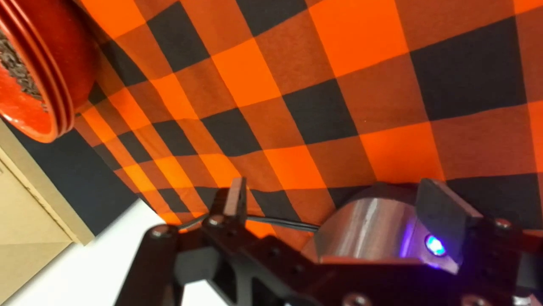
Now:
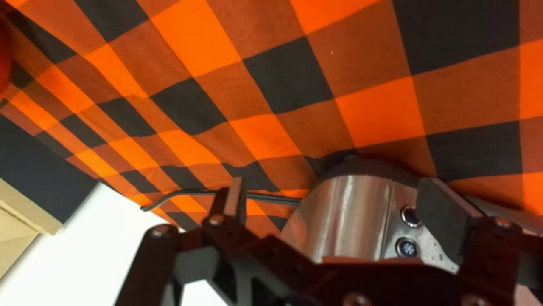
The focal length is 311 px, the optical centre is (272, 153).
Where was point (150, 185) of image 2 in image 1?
[182, 204]
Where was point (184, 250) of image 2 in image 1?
on the gripper
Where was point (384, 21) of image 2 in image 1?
[405, 71]
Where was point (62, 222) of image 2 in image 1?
[95, 234]
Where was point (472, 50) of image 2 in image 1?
[483, 103]
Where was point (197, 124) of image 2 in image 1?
[235, 149]
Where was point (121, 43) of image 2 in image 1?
[184, 74]
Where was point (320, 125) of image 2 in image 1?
[345, 160]
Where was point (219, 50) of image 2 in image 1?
[263, 85]
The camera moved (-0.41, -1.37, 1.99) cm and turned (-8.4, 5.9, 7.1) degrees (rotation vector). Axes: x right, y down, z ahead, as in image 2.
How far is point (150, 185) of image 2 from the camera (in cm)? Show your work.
In image 1: (182, 204)
Lens distortion: small
With the camera's turn undone = (182, 204) rotated by (8.4, -5.9, -7.1) degrees = (152, 172)
Parallax in y = 172 - 185 = -13 px
Pixels from centre = 172 - 153 = 19 px
Depth = (focal length * move down - pixels from centre * move ahead) / parallax = (311 * (-1.37) - 19 * 1.99) / (-13) = (-426.07 - 37.81) / (-13) = -463.88 / (-13) = 35.7 cm
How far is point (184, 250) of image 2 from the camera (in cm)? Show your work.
In image 1: it moves with the camera, so can't triangulate
Depth by eye ≈ 10.6 cm
